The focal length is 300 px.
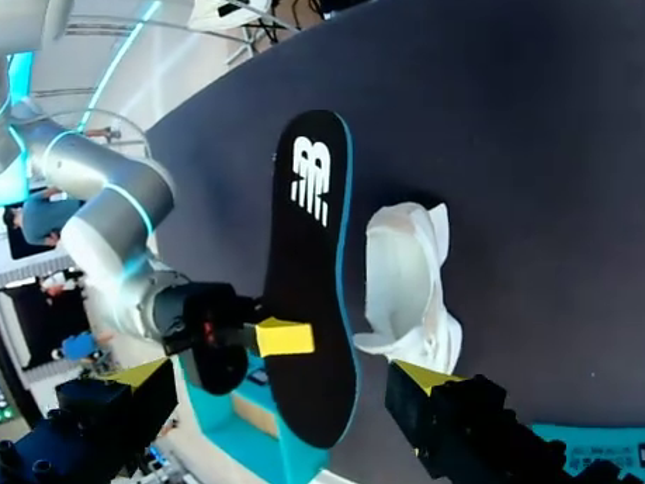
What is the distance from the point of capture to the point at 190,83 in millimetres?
1859

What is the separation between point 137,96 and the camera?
2452mm

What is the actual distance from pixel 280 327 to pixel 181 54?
2.542 meters

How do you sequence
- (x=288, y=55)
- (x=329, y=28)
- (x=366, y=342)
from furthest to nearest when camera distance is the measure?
(x=288, y=55)
(x=329, y=28)
(x=366, y=342)

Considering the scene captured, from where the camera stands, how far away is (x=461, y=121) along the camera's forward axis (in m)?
0.331

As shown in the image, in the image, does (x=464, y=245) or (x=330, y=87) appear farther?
(x=330, y=87)

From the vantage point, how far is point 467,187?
34.7 cm

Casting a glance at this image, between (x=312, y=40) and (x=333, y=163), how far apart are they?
377 millimetres

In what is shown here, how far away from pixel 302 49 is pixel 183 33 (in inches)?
88.95

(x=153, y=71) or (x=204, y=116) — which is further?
(x=153, y=71)

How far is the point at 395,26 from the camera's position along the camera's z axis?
0.340m

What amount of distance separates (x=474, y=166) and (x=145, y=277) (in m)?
0.428

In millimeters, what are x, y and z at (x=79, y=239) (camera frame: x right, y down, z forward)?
(-302, -5, 282)

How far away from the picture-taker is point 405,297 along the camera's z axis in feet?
1.202

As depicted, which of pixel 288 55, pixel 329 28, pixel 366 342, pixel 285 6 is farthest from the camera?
pixel 285 6

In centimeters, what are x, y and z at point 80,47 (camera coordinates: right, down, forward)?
(-278.6, -244.6, 209.1)

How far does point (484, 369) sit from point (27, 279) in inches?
297.74

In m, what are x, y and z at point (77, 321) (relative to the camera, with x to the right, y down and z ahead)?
(-5.524, 1.813, 4.918)

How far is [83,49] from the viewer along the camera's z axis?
7.096ft

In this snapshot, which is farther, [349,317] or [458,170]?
[349,317]

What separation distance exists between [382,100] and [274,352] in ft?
1.169

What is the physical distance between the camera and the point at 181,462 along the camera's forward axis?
14.562ft

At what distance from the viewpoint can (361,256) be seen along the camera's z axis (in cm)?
46.0
